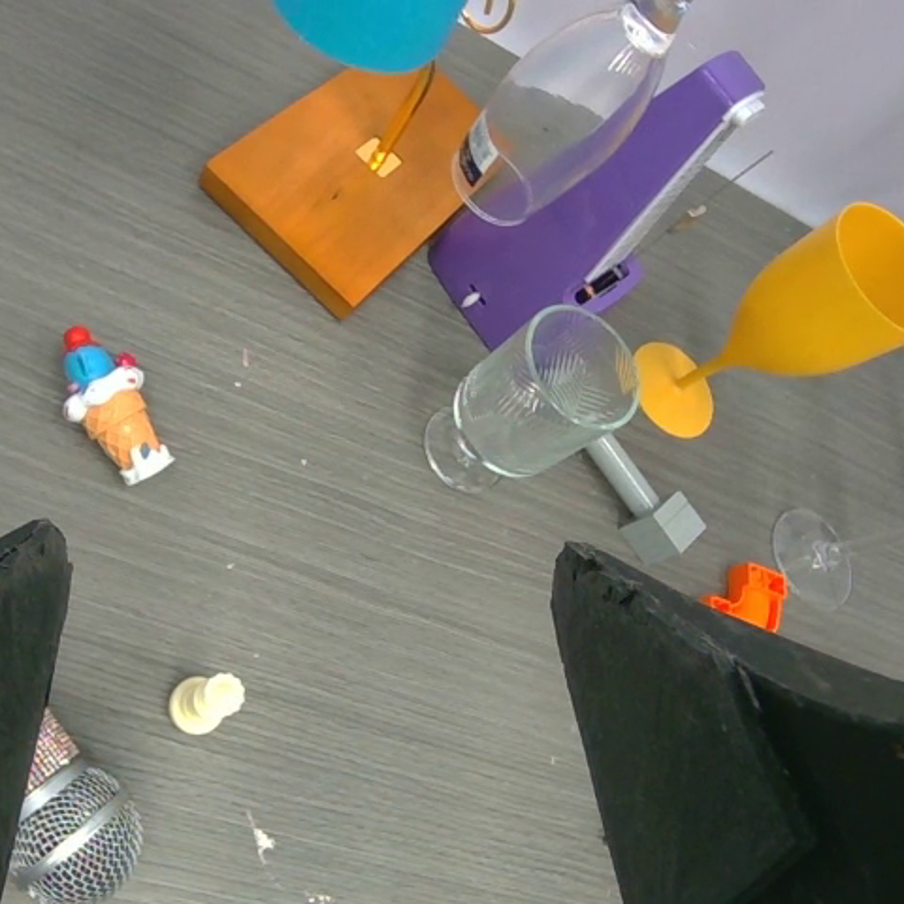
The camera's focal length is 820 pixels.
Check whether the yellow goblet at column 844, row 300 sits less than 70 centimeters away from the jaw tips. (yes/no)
yes

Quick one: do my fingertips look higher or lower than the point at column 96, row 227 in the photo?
lower

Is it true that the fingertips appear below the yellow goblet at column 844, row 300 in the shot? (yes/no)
yes

